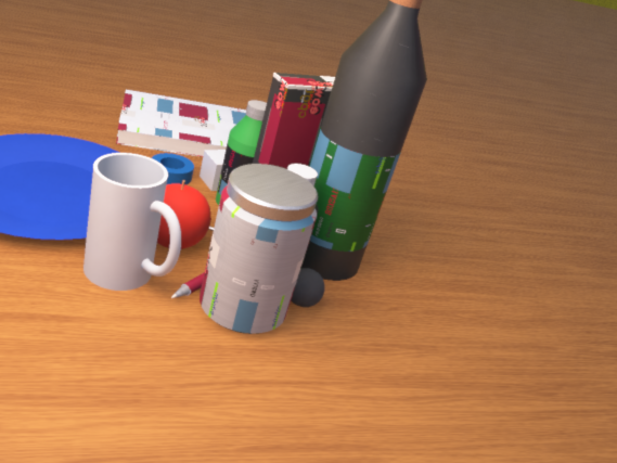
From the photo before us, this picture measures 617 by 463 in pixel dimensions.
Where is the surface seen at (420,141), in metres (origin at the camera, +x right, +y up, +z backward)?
(0.203, 0.165, -1.187)

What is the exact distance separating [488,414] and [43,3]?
48.86 inches

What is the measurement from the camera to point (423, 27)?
216.4cm

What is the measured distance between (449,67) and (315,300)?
127.2 centimetres

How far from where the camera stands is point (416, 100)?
63.4 cm

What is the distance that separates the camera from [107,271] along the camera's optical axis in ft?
1.953

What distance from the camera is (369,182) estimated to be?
0.660 m

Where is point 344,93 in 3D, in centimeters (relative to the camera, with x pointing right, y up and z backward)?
(3.5, 13.4, -62.7)

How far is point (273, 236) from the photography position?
544 mm

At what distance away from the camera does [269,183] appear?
0.565 meters

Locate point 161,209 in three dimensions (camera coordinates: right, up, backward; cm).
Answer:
(-13.2, 1.9, -56.8)

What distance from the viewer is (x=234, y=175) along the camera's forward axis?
0.562 m

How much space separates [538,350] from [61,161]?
598 millimetres

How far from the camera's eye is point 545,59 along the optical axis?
2.199 m

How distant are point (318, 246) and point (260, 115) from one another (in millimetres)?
170

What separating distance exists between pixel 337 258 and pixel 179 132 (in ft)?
1.103

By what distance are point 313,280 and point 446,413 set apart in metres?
0.173

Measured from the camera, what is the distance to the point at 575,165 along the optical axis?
4.237ft
